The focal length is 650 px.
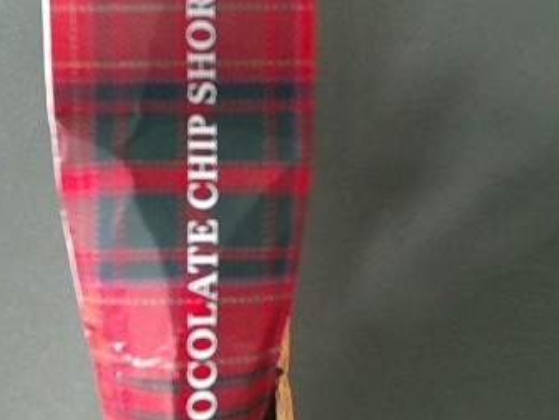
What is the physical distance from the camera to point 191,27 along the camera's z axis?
7.5cm

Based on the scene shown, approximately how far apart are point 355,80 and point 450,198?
0.140ft

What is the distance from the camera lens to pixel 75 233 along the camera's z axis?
0.256ft

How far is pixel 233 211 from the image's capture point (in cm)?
7.8

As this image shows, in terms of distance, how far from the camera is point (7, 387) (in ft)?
0.63

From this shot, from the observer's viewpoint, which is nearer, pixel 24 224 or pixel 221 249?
pixel 221 249

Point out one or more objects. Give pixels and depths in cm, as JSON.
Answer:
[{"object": "red cookie box", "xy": [191, 219], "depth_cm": 7.8}]

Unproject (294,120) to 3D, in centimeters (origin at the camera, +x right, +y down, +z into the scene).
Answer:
(0.2, -1.1, 7.8)

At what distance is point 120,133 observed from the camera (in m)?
0.08

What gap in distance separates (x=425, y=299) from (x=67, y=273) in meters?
0.10

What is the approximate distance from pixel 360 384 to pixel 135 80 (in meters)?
0.14

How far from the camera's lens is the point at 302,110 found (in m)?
0.08

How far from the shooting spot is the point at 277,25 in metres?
0.08

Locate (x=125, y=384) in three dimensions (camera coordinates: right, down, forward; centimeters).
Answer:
(-2.0, 2.2, 8.2)

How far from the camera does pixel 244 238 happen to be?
0.08 meters

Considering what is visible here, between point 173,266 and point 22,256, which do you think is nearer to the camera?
point 173,266

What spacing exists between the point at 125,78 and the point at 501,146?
133mm
